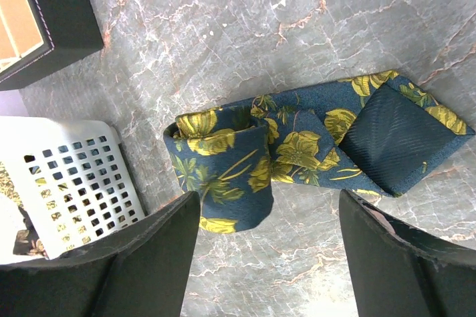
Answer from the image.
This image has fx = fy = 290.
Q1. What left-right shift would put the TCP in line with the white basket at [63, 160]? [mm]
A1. Left: 181 millimeters.

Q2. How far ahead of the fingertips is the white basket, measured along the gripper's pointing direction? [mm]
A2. Approximately 82 millimeters.

